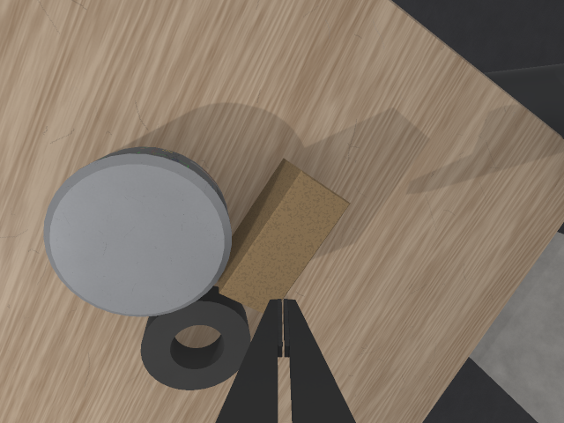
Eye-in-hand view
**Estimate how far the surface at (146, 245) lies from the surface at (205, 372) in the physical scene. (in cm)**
9.9

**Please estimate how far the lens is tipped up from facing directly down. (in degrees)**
22

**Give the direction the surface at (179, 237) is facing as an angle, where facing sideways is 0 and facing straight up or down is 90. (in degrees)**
90

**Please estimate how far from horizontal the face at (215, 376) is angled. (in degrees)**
0

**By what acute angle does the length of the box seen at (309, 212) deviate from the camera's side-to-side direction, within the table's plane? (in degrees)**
55

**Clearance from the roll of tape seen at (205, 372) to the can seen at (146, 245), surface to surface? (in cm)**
0.4

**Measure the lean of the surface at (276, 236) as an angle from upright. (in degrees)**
90

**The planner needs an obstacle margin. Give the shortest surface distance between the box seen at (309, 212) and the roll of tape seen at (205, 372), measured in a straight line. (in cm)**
1.6

